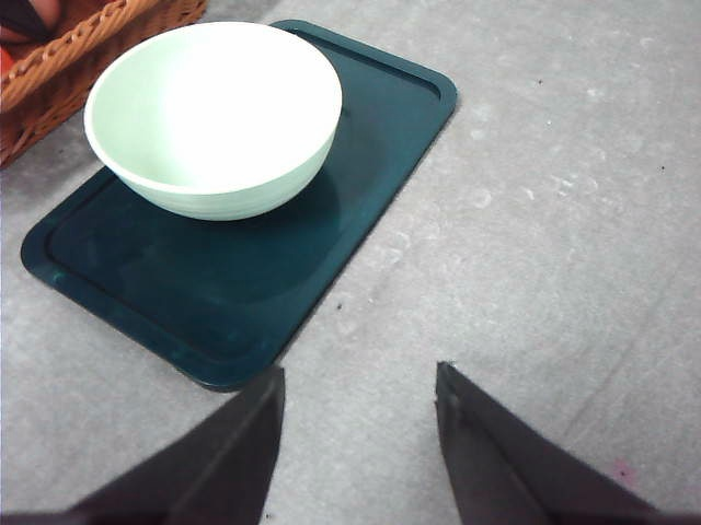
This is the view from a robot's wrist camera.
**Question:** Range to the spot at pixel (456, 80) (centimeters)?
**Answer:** The depth of the spot at pixel (456, 80) is 37.4 cm.

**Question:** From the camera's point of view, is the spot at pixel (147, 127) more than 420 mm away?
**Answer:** No

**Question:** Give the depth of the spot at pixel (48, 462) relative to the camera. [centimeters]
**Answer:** The distance between the lens and the spot at pixel (48, 462) is 22.7 cm.

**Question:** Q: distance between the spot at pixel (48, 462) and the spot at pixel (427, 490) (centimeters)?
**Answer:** Measured point to point, the spot at pixel (48, 462) and the spot at pixel (427, 490) are 17.4 cm apart.

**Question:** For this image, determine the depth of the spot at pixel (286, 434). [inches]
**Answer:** Along the camera's viewing axis, the spot at pixel (286, 434) is 9.3 in out.

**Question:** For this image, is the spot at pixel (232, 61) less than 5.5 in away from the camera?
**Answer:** No

